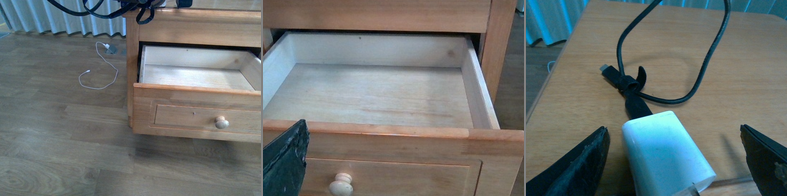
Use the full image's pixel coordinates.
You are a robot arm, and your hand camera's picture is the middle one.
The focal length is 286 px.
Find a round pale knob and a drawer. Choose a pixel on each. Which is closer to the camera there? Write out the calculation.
Round pale knob: pixel (340, 184), depth ≈ 29.5 cm
Drawer: pixel (375, 91), depth ≈ 49.2 cm
Depths: 29.5 < 49.2
Closer: round pale knob
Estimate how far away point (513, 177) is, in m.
0.29
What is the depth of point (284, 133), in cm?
8.9
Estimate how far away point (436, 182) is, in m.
0.30
